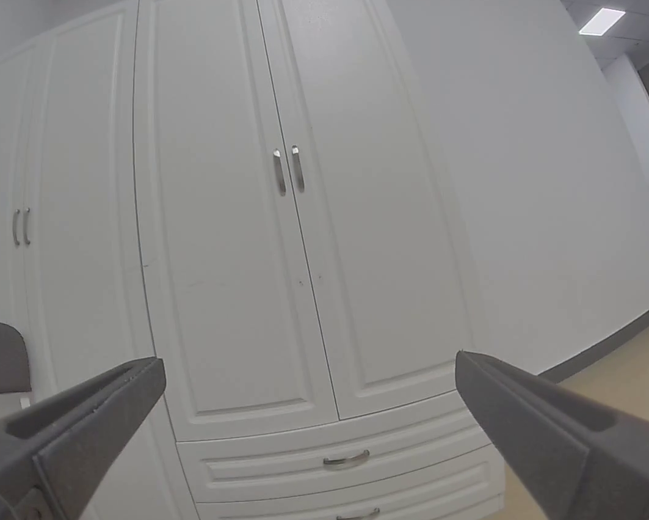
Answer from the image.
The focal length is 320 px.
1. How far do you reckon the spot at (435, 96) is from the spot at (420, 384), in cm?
120.6 centimetres.
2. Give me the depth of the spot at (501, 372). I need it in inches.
3.2 inches.
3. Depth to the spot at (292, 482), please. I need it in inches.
27.6 inches.
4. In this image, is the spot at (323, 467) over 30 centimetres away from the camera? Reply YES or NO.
YES.
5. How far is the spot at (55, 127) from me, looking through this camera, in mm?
686 millimetres.
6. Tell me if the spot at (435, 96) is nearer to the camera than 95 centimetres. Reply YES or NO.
NO.
